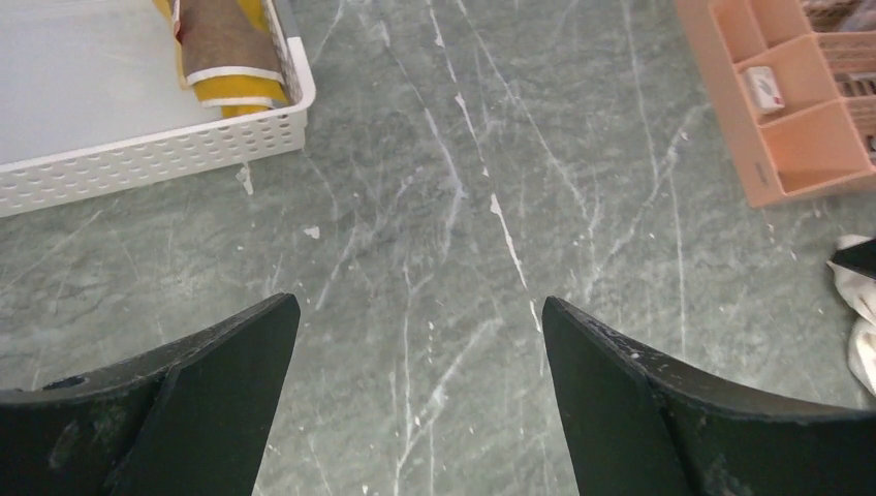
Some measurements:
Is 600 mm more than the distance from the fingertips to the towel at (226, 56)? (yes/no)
yes
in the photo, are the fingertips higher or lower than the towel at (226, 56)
lower
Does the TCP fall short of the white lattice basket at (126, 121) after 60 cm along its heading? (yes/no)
no
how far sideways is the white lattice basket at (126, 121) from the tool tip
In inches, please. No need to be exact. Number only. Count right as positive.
-11
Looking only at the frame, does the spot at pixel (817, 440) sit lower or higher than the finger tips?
lower
